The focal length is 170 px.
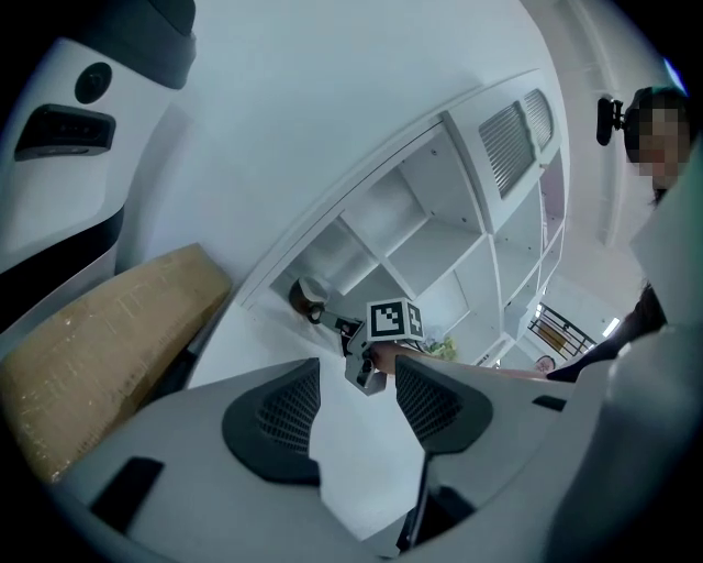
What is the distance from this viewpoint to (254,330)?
26.5 centimetres

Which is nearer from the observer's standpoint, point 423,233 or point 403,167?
point 403,167

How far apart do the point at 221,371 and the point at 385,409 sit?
435 mm

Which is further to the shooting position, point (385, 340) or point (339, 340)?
point (339, 340)

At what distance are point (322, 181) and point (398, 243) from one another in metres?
0.32

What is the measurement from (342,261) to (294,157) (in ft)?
1.11

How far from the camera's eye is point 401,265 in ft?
1.59

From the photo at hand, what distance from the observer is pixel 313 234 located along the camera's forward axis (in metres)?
0.25

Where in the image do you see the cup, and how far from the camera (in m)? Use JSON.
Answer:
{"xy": [305, 294], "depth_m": 0.380}

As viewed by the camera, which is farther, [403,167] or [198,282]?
[403,167]

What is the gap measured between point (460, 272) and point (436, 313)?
268mm

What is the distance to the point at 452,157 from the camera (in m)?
0.25

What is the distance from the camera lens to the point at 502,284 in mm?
579

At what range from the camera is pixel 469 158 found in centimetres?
23.8

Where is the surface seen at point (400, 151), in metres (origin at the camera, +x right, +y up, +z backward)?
(0.077, 0.206, -0.223)

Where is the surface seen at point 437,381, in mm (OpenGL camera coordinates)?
(34, -41, -56)

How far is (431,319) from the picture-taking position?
818 millimetres

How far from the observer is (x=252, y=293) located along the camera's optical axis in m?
0.27
